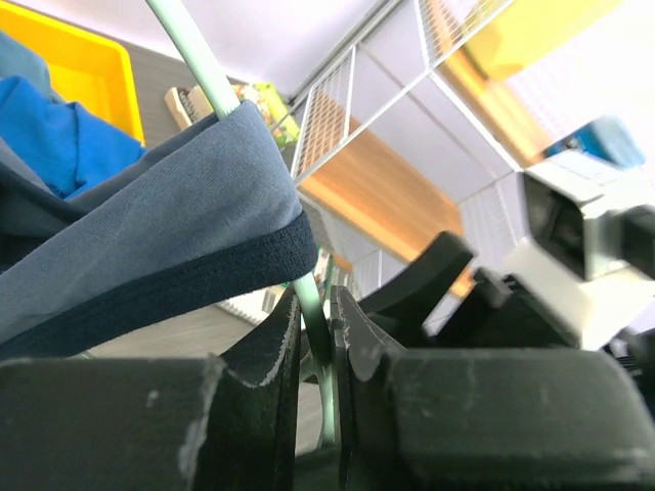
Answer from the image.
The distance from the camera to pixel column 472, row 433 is 1.2 in.
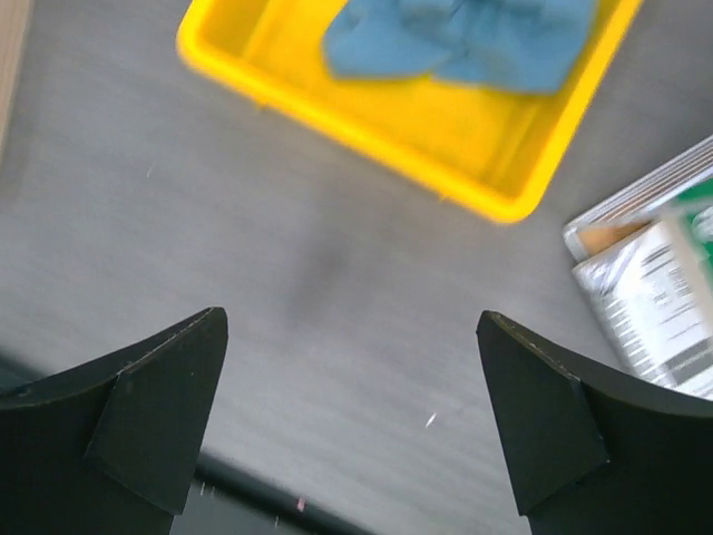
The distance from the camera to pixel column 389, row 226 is 12.9 in.
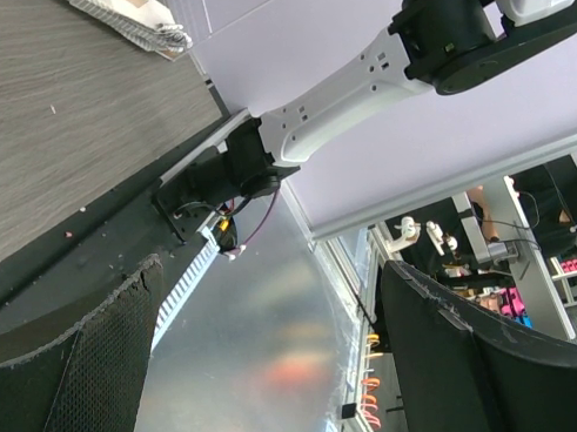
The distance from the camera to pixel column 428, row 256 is 60.1 in.
